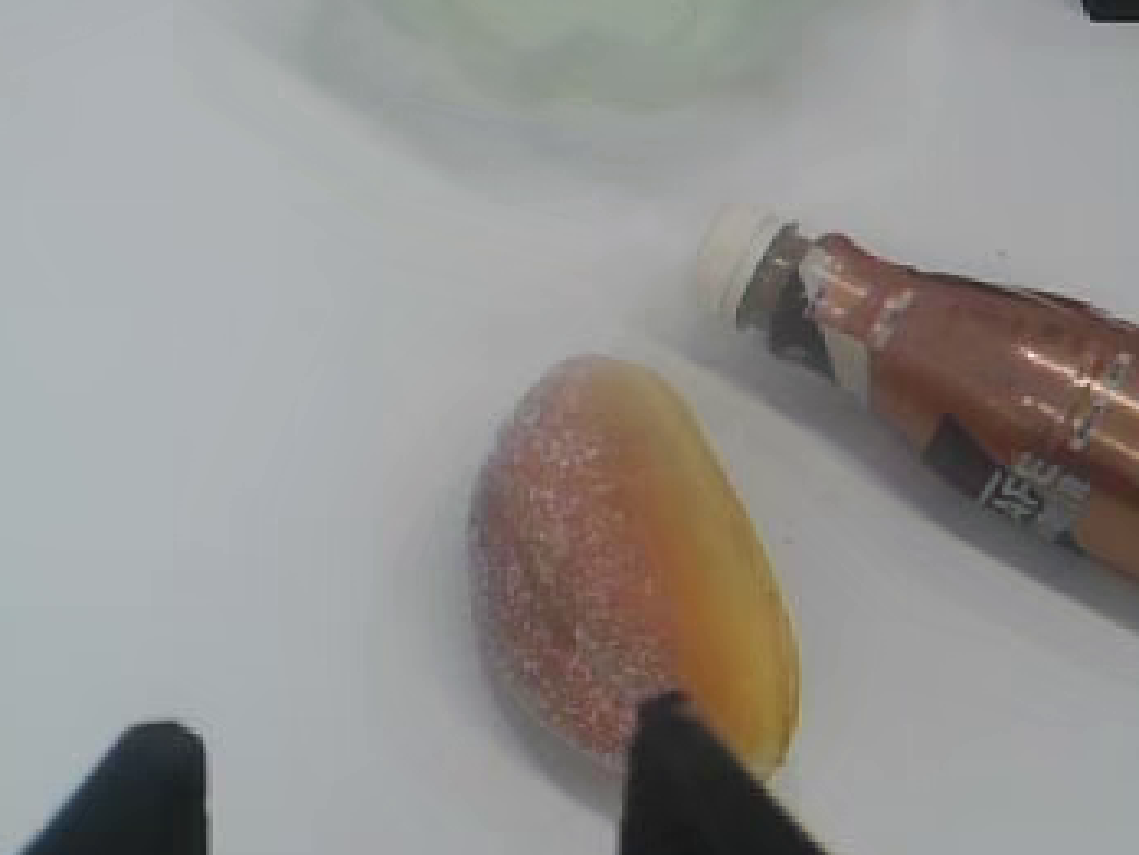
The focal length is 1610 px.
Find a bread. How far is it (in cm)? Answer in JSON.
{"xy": [620, 601], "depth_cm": 34.5}
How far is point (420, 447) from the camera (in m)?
0.441
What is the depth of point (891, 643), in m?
0.410
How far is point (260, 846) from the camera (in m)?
0.368
